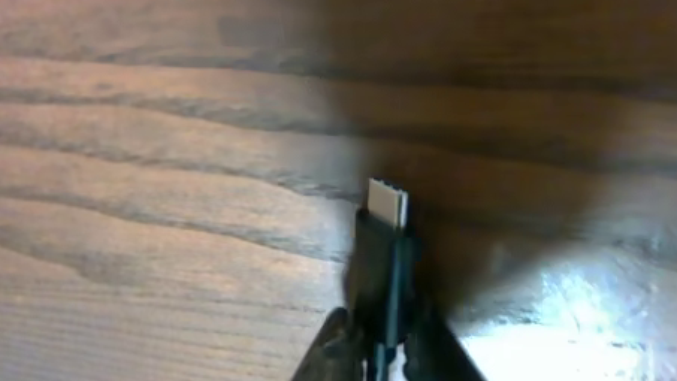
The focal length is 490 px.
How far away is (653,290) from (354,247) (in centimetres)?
5.1

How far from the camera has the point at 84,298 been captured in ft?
0.425

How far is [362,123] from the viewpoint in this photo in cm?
7.8

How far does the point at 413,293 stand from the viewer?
0.086 m

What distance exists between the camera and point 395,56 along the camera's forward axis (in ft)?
0.231

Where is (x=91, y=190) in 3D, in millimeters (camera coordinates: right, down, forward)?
(-53, 0, 107)

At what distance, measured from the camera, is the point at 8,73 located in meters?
0.097

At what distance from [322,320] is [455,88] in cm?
5.9

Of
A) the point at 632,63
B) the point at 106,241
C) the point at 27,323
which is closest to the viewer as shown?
the point at 632,63

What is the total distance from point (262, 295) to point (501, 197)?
0.185 feet

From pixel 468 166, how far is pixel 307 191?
0.029 m

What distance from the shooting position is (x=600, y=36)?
60 mm

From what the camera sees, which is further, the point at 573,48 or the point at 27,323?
the point at 27,323

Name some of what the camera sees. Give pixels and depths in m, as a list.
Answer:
- black charger plug [389, 215]: 0.082 m

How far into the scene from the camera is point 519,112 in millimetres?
69

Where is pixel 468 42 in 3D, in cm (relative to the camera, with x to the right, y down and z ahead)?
(1.8, -2.1, 6.6)

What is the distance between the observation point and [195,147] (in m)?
0.092

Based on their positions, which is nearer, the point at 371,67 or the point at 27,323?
the point at 371,67
